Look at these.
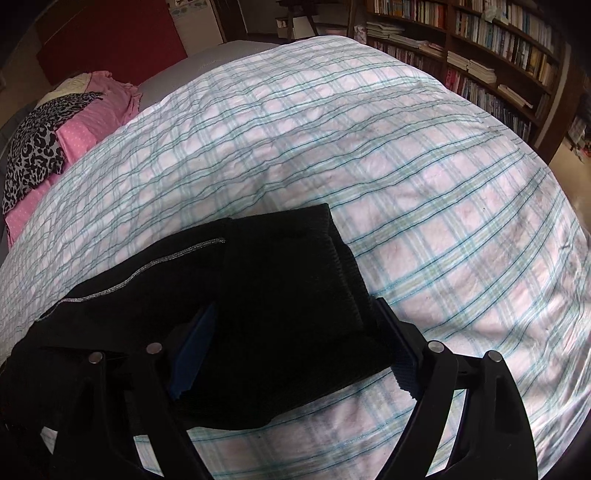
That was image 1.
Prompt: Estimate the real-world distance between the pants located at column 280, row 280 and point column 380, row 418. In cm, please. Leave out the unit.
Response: 8.6

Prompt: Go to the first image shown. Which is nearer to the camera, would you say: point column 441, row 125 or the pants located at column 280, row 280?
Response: pants located at column 280, row 280

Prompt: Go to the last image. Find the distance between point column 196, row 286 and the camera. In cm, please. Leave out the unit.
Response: 12.4

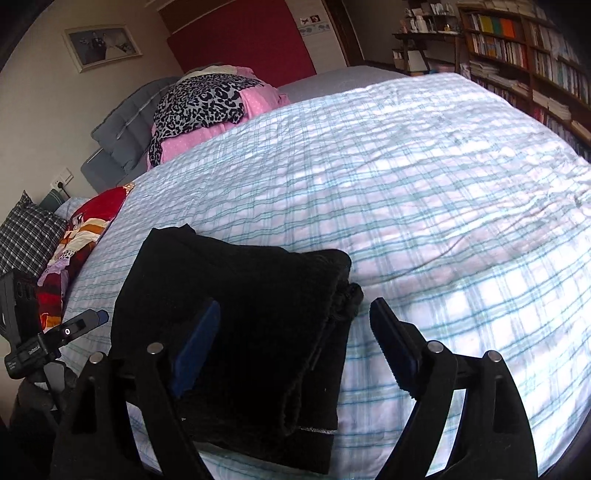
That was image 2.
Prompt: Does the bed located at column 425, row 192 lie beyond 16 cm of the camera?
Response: yes

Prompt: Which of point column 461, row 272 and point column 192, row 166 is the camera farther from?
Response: point column 192, row 166

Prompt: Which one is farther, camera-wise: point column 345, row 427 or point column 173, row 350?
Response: point column 345, row 427

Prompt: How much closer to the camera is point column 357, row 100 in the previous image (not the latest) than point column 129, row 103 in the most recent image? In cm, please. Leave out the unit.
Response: 93.7

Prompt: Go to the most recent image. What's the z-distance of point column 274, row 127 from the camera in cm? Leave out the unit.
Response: 54.7

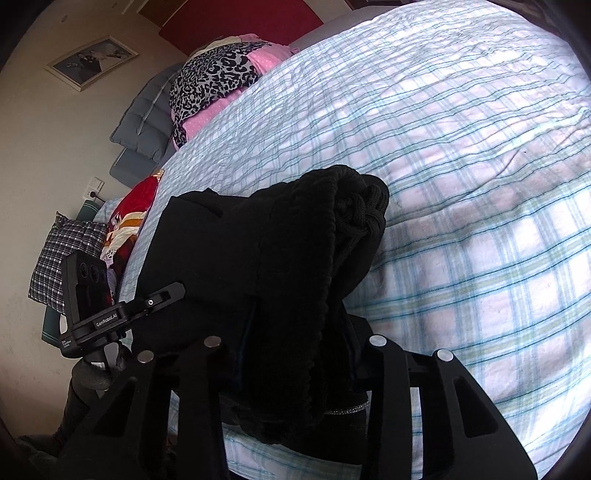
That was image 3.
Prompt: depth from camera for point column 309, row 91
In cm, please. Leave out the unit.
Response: 37.0

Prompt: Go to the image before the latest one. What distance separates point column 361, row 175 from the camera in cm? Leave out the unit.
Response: 30.7

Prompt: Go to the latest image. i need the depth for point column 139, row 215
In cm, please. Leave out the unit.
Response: 65.4

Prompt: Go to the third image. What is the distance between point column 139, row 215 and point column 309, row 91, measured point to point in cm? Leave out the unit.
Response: 66.0

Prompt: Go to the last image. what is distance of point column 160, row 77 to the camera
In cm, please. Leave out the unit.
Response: 142.5

